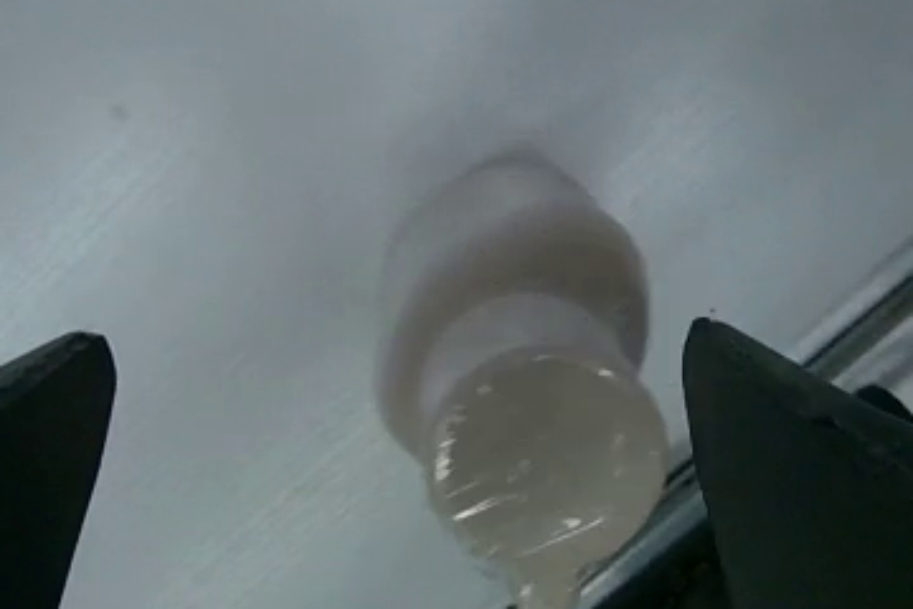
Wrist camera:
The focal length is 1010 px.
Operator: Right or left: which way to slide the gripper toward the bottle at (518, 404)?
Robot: The side of the gripper that the bottle at (518, 404) is on is the right.
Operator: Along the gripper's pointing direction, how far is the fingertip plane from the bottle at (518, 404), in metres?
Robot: Along the gripper's pointing direction, the bottle at (518, 404) lies ahead of the fingertips by 0.015 metres.
